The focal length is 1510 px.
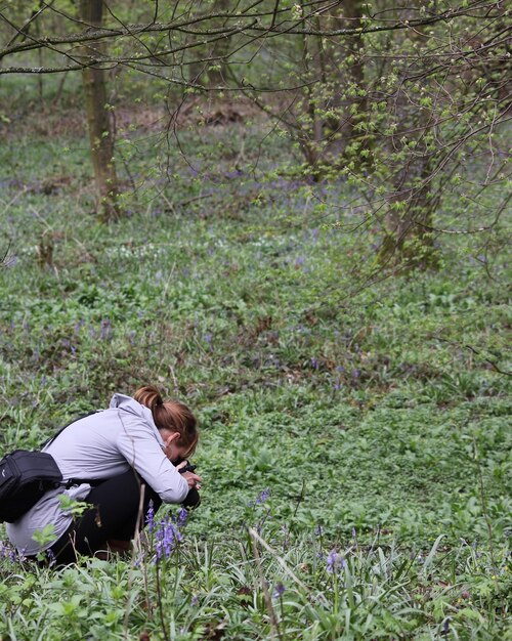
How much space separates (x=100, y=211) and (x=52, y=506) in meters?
19.2

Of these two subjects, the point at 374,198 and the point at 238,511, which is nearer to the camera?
the point at 238,511

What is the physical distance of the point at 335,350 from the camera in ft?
52.9

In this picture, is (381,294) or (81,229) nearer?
(381,294)

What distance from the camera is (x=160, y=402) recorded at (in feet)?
26.6

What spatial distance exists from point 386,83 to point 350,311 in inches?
216

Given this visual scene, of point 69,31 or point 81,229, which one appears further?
point 69,31

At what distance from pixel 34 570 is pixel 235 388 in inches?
304

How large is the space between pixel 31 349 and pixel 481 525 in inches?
278

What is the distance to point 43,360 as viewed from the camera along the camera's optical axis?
50.2 feet

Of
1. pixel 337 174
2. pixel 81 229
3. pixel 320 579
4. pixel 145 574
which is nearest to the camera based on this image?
pixel 145 574

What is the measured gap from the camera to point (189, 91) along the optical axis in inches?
364

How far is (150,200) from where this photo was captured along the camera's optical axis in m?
11.0

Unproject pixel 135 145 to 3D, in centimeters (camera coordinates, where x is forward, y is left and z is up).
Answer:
(1089, 87, 126)

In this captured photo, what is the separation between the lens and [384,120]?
1558cm

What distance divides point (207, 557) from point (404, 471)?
5369 millimetres

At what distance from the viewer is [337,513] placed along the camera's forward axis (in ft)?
32.7

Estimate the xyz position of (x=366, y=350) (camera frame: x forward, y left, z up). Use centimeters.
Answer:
(1637, -120, -33)

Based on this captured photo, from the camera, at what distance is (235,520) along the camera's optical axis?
977 cm

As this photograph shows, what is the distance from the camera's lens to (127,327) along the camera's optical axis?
16.8 metres

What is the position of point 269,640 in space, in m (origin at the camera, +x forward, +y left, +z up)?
(4.64, -0.04, -0.99)

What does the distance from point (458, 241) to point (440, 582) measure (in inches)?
665

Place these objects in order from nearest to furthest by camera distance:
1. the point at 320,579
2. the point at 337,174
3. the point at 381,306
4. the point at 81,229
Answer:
the point at 320,579, the point at 337,174, the point at 381,306, the point at 81,229
